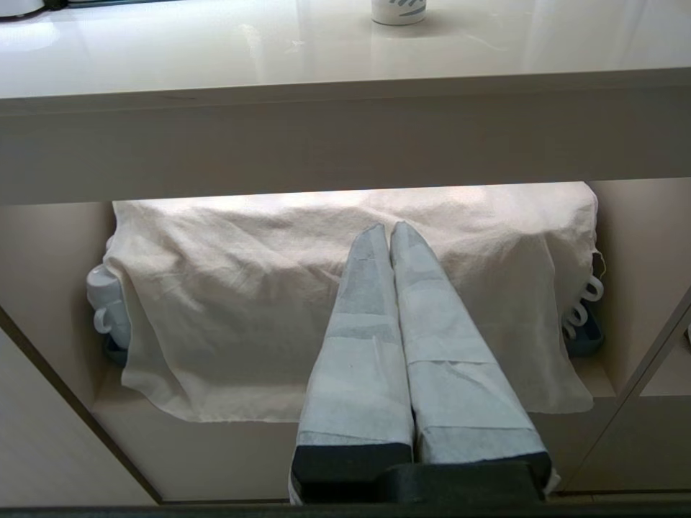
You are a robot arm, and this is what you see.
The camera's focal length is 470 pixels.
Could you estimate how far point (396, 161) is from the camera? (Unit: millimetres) 414 millimetres
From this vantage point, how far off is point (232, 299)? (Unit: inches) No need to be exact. 28 inches
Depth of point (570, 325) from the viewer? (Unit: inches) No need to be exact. 29 inches
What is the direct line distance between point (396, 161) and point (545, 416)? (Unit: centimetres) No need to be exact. 53 centimetres
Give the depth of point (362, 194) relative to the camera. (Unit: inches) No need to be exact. 28 inches
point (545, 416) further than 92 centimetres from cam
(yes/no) no
